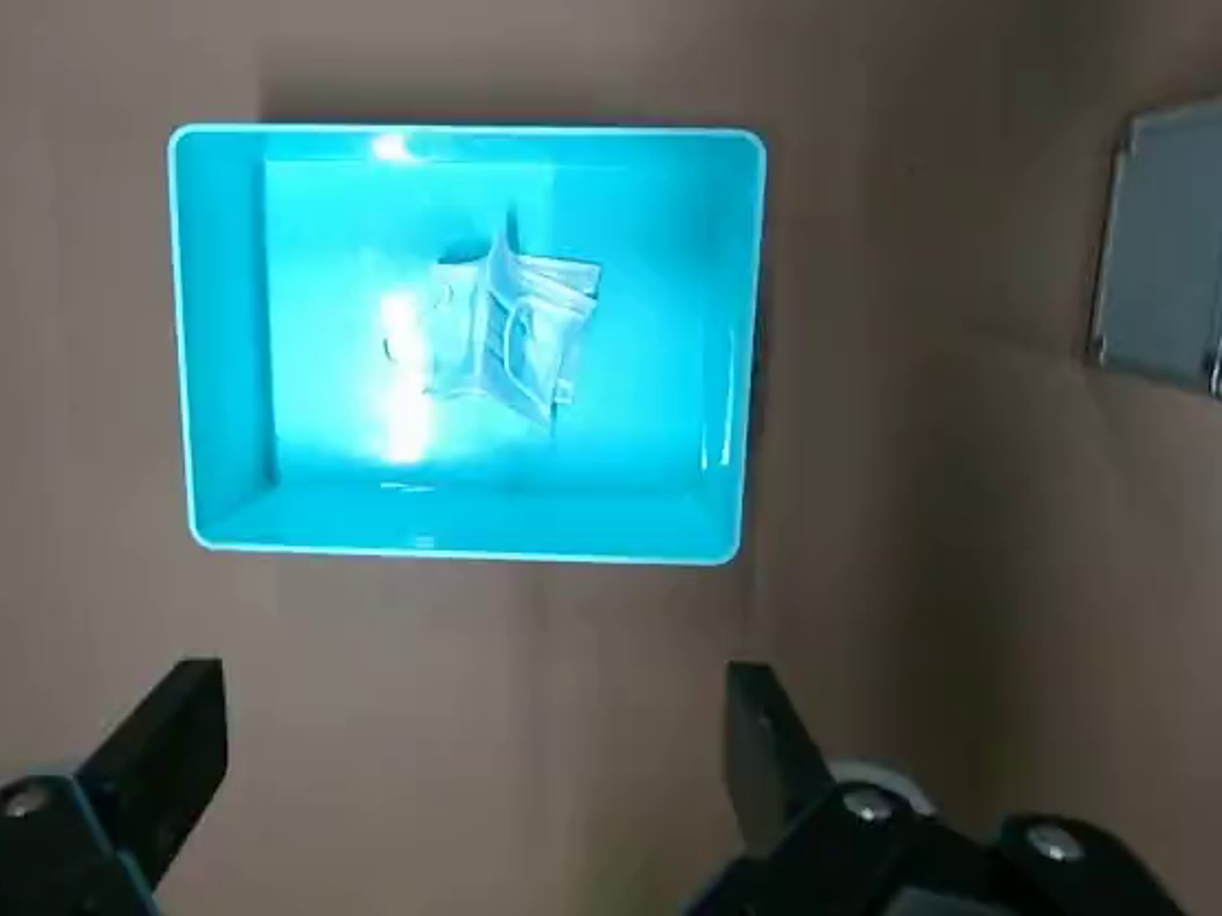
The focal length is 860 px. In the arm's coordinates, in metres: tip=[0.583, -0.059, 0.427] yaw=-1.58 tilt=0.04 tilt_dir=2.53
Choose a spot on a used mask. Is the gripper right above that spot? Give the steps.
Used mask: at (518, 326)
Spot straight below the gripper: (537, 375)
Offset right in the image: about -0.012 m
Offset up in the image: about 0.033 m
Image right, in the arm's axes = (cos(yaw), sin(yaw)) = (cos(-1.58), sin(-1.58)) = (-0.009, -1.000)
Image up, in the arm's axes = (-sin(yaw), cos(yaw)) = (1.000, -0.009)
Move = offset right * image right + offset up * image up = -0.012 * (-0.009, -1.000) + 0.033 * (1.000, -0.009) = (0.033, 0.012) m
Target = tip + move = (0.583, -0.059) + (0.033, 0.012) = (0.616, -0.047) m
Distance to move = sqrt(0.033^2 + 0.012^2) = 0.035 m
Lined up (within 0.02 m)? 0.035 >= 0.02, so no
